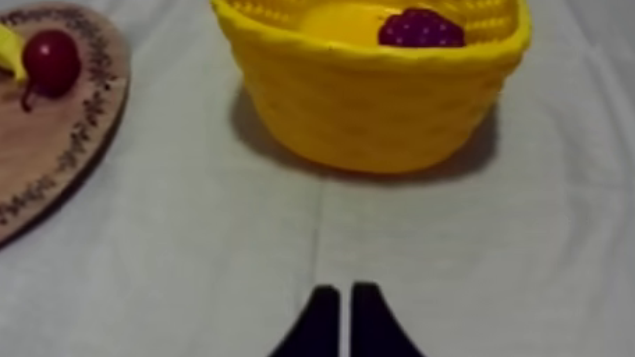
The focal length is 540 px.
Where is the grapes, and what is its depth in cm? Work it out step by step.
Pixel: (421, 31)
Edges: (380, 27), (460, 27)
Apparent size = 460 - 380 = 80 px
Physical size ≈ 5.5 cm
Distance = focal length * physical size / apparent size = 540 * 5.5 / 80 = 37.1 cm
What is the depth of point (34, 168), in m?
0.319
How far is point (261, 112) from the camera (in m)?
0.325
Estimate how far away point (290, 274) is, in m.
0.287
